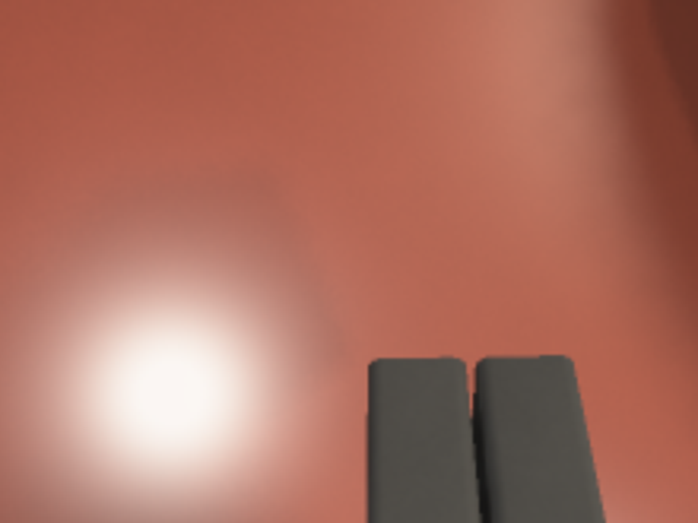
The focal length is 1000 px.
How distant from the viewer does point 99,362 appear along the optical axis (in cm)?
12.7

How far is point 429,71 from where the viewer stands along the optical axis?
5.34 inches

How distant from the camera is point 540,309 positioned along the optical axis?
0.137 meters

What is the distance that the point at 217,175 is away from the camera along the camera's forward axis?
13.0cm

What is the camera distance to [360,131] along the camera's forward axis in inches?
5.26
